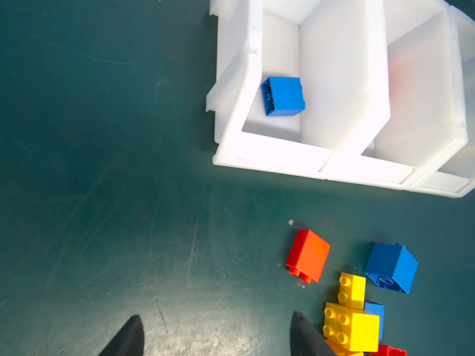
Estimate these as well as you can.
Prompt: Asked which side of the lone red lego near (308,254) the blue lego near (392,267) is on, which answer would be a lie, right or left?
Response: Left

Prompt: Before grasping, the arm should get the yellow lego near (351,324) into the image centre. Should the camera yaw left or right?
Response: Right

Prompt: In which direction, left or right, would the blue lego near (392,267) travel across the frame if it were taken away from the middle?
Response: Right

